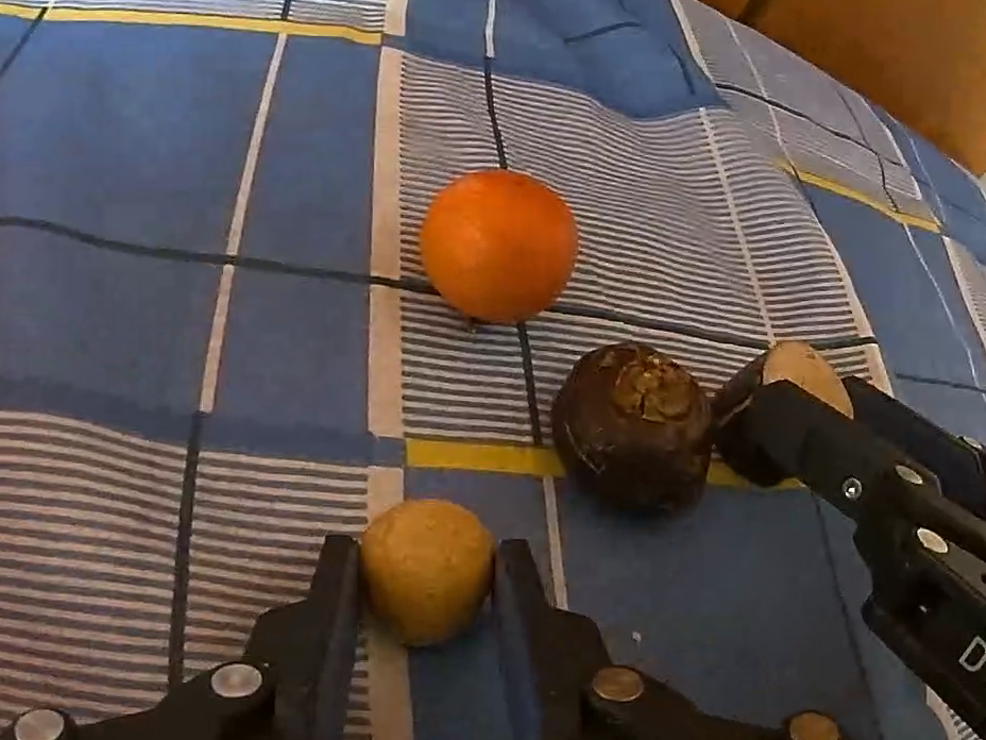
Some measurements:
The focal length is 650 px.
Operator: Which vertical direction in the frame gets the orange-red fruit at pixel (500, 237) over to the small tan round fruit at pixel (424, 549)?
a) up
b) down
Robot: b
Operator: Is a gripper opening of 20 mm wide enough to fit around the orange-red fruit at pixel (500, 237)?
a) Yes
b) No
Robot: b
